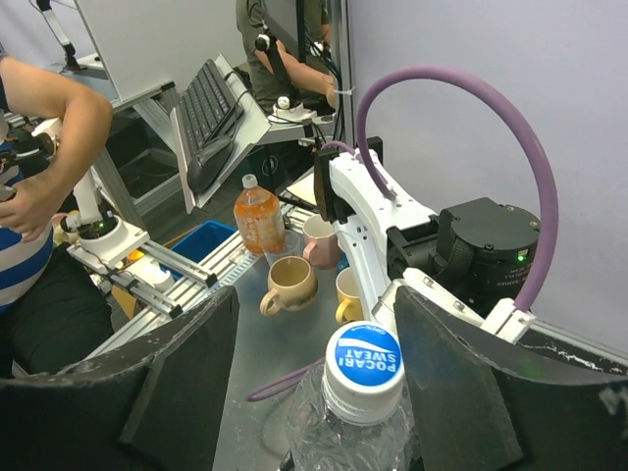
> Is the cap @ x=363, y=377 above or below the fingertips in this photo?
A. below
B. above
A. below
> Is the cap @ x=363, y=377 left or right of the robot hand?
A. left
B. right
B. right
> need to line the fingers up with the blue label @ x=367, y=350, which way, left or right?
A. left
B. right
B. right
